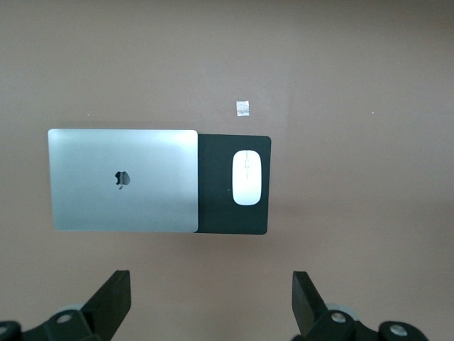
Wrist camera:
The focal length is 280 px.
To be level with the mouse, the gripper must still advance 40.8 cm.
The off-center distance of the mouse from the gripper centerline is 4.5 cm to the right.
